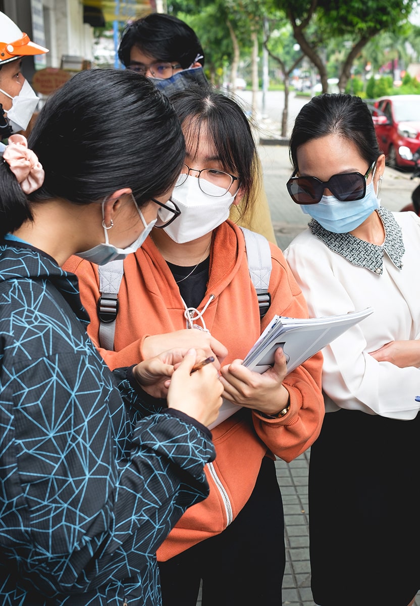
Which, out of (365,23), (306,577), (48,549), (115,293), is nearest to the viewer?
(48,549)

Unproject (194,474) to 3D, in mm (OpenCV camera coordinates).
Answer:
(-30, 326, 1147)

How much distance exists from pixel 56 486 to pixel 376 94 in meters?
34.4

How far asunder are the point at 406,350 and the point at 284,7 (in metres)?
12.5

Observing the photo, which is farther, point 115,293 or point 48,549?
point 115,293

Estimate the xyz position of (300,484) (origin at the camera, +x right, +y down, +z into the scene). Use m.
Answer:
(0.55, 1.09, 3.65)

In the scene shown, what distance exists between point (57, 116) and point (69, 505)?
2.41 feet

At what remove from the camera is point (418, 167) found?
581cm

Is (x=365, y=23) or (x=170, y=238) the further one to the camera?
(x=365, y=23)

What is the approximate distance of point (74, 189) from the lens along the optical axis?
3.81 ft

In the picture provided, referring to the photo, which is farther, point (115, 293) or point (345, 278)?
point (345, 278)

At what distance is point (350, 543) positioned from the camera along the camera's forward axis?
2.05 m

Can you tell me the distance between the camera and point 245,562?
5.92ft

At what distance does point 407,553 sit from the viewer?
6.73 ft

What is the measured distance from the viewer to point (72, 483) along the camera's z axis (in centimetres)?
102

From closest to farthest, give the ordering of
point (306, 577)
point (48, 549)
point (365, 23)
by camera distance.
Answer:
point (48, 549)
point (306, 577)
point (365, 23)

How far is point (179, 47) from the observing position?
3.45 meters

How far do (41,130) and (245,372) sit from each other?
2.44ft

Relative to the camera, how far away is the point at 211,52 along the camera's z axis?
34.9 m

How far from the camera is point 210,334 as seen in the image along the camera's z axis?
5.24 feet

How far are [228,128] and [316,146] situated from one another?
332mm

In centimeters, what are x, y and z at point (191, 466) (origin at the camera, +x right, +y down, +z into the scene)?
(-3, 31, 114)

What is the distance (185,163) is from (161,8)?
22.8m
